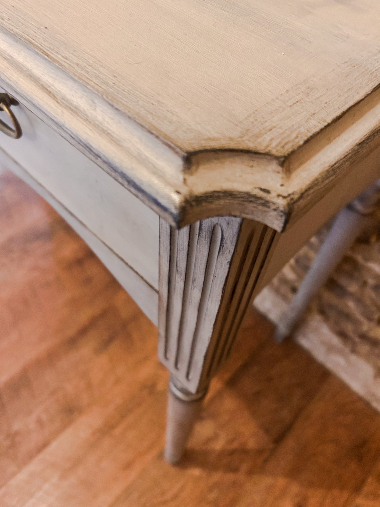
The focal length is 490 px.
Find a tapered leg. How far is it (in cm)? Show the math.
Position in the image: (203, 308)
Endpoints: (166, 458), (227, 216)
Apparent size = sqrt((227 - 166)^2 + (458 - 216)^2) = 250 px
True size: about 28.0 cm
Distance from the camera = focal length * true size / apparent size = 490 * 28.0 / 250 = 54.9 cm
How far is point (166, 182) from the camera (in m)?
0.416
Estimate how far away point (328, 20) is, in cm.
54.7
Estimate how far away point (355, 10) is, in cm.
57.2
